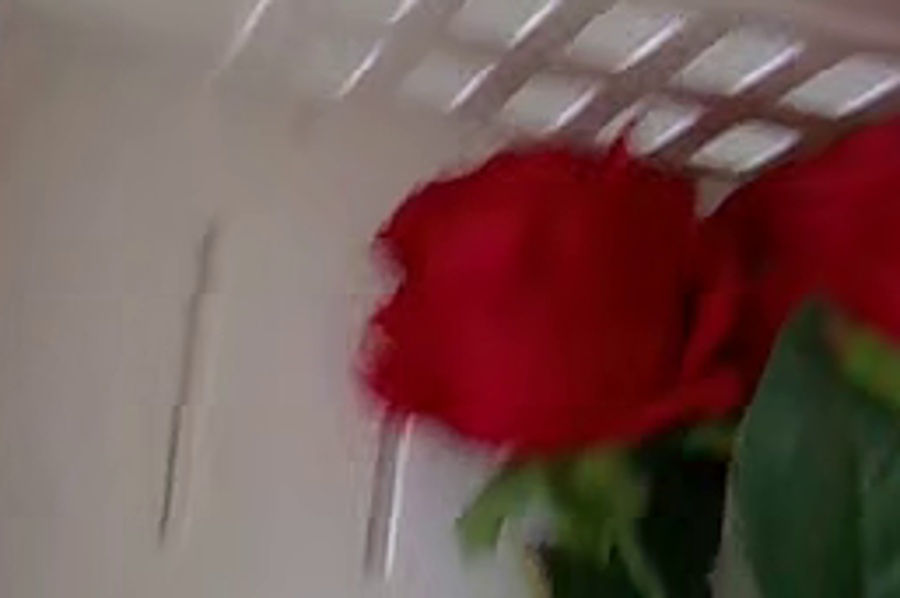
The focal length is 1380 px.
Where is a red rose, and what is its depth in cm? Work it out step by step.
Pixel: (527, 299)
Edge pixels: (386, 300), (737, 300)
Apparent size = 737 − 386 = 351 px
Physical size ≈ 7.2 cm
Distance from the camera = focal length × physical size / apparent size = 1380 × 7.2 / 351 = 28.3 cm
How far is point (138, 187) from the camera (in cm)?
31.6
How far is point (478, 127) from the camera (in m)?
0.333
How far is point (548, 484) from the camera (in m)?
0.296
